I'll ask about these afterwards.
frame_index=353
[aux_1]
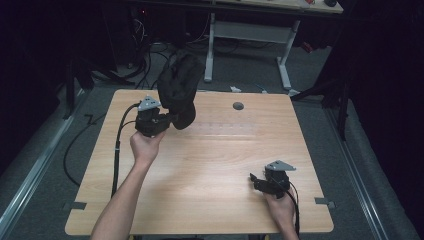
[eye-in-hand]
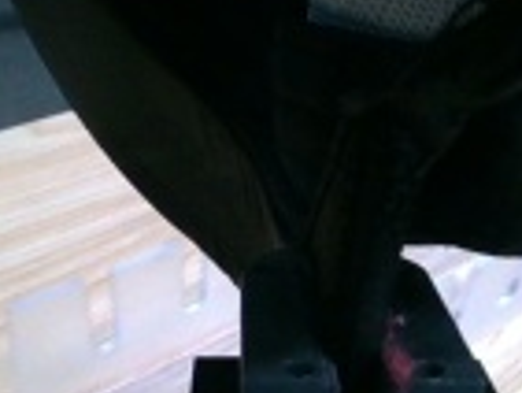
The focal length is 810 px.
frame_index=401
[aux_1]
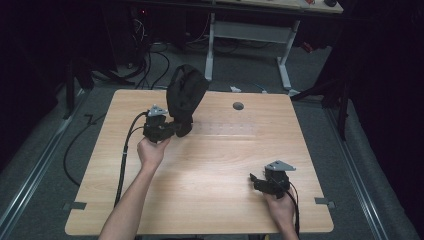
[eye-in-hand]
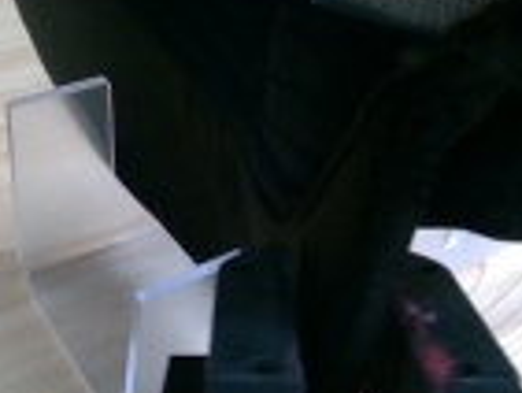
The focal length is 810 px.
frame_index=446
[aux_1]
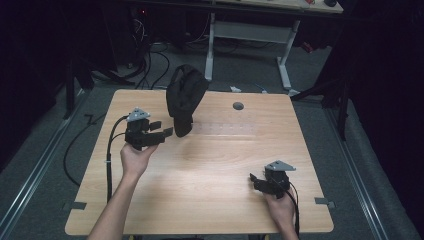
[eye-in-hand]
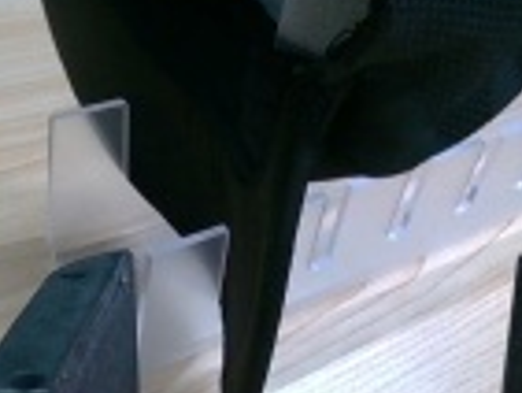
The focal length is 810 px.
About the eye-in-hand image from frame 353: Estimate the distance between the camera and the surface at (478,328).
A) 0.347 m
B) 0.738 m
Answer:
A
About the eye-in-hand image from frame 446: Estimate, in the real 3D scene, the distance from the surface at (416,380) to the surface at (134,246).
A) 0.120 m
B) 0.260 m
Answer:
A
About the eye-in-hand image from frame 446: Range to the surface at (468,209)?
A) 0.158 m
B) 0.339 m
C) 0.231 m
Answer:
B
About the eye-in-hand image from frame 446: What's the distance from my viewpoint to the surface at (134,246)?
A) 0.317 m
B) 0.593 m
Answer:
A
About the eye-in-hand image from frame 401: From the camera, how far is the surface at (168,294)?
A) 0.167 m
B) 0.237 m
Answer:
A
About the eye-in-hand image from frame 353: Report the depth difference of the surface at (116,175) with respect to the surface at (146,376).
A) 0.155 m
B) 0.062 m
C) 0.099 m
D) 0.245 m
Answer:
C
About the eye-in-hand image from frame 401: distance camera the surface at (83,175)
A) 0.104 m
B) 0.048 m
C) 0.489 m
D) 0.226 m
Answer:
D
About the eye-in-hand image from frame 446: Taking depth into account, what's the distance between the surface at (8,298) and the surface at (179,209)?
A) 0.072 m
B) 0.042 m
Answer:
A
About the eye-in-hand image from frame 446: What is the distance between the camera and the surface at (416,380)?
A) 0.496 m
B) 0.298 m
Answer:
B
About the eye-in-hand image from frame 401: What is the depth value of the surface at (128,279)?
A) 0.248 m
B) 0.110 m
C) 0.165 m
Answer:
A
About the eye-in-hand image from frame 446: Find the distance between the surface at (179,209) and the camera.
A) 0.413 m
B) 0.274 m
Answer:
B
